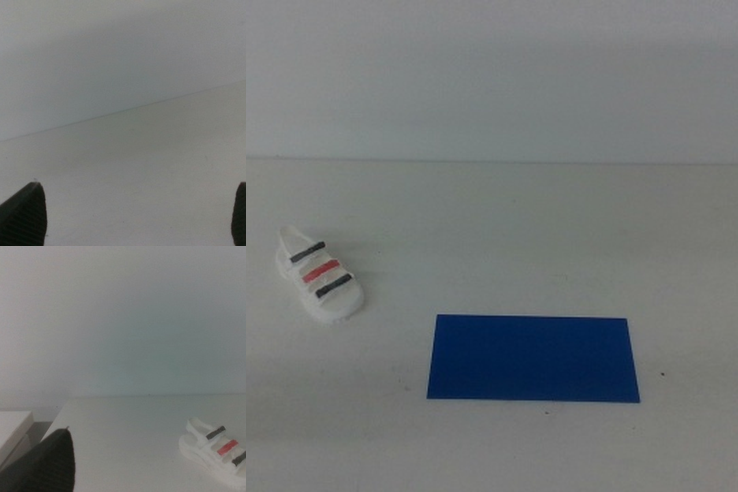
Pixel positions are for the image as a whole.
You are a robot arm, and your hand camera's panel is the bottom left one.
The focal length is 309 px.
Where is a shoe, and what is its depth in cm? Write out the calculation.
Pixel: (221, 460)
Opposite edges: (210, 475), (236, 440)
Size in the image = sqrt((236 - 210)**2 + (475 - 440)**2) = 44 px
Real size ~ 5.9 cm
Depth = focal length * real size / size in the image = 309 * 5.9 / 44 = 41.4 cm
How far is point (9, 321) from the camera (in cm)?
61.5
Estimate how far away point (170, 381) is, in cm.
66.7
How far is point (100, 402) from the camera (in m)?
0.66
